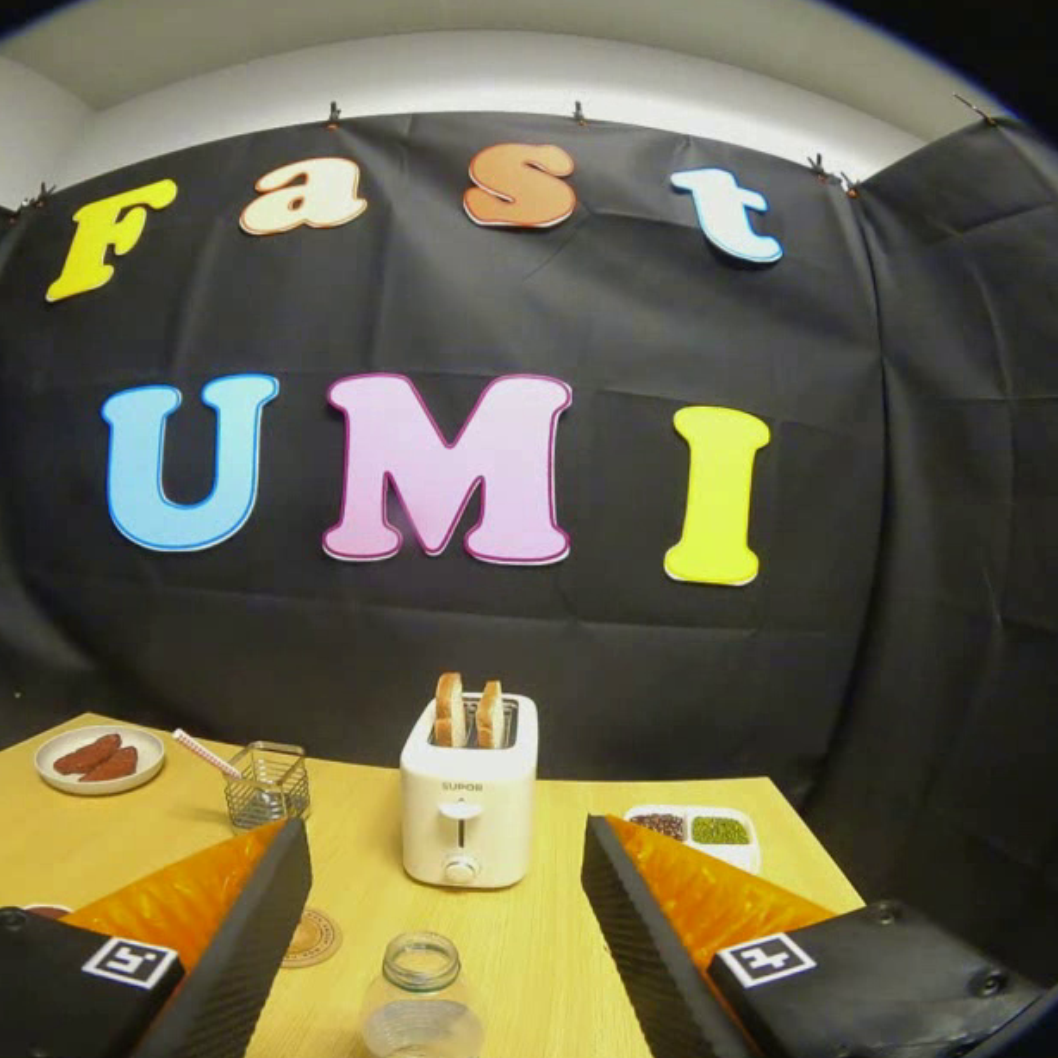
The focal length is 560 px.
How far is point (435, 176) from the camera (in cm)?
70.3
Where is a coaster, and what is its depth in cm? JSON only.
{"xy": [312, 946], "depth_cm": 36.1}
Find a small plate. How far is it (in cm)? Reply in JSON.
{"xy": [74, 740], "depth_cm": 68.5}
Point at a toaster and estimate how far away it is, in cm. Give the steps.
Pixel: (466, 786)
Edge pixels: (402, 784), (533, 793)
Span in the image = √((533 − 402)² + (793 − 784)²) = 131 px
Actual span ≈ 11.0 cm
Distance from the camera = focal length × actual span / span in the image = 560 × 11.0 / 131 = 47.0 cm
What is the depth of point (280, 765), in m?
0.61
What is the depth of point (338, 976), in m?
0.33
